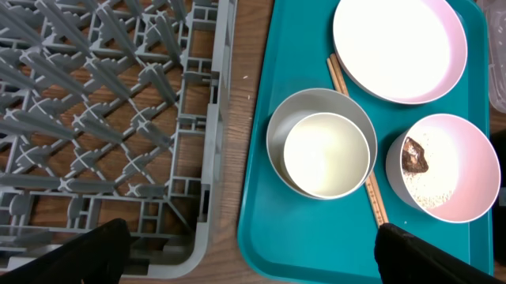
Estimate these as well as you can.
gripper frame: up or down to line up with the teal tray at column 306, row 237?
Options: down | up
down
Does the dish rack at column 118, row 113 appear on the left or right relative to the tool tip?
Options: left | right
left
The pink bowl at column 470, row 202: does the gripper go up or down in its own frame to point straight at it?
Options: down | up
down
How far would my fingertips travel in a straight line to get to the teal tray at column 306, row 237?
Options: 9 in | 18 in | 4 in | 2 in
9 in
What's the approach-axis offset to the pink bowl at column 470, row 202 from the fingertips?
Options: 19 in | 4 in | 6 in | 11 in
6 in
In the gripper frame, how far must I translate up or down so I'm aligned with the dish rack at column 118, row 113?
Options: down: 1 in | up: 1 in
down: 1 in
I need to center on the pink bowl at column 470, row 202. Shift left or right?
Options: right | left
right
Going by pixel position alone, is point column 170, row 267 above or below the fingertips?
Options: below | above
below
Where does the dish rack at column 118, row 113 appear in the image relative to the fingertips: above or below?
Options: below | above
above
